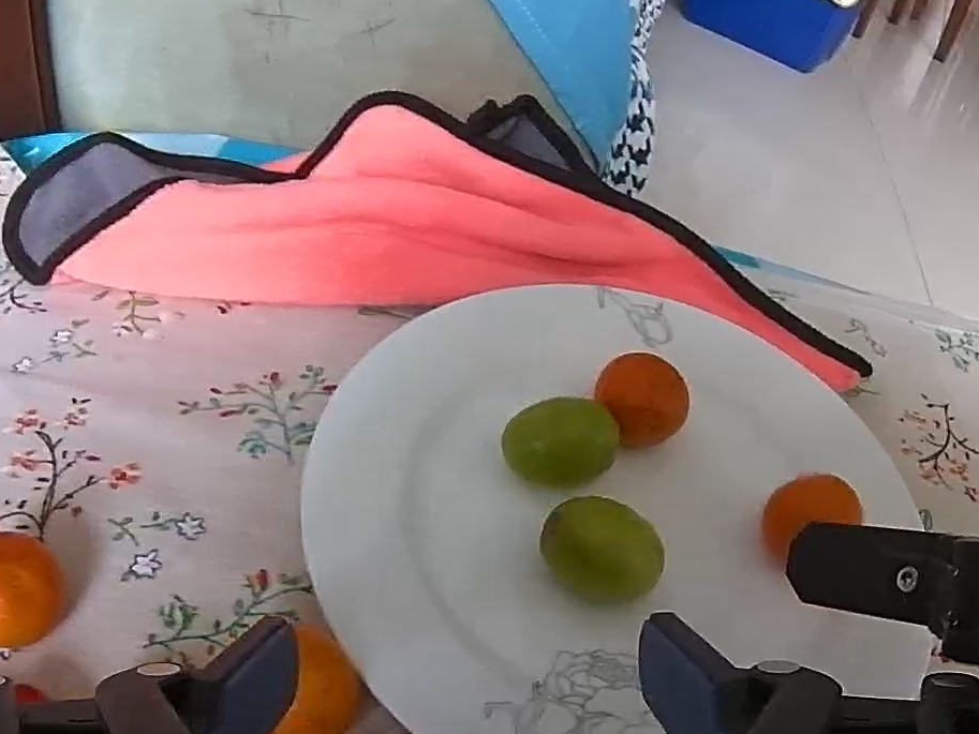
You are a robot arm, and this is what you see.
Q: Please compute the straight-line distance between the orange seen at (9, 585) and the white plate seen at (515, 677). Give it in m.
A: 0.135 m
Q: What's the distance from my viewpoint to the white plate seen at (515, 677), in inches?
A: 8.1 in
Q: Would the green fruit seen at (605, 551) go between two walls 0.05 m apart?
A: yep
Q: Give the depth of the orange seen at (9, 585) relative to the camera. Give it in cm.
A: 18.0 cm
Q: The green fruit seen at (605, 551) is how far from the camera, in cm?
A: 21.4 cm
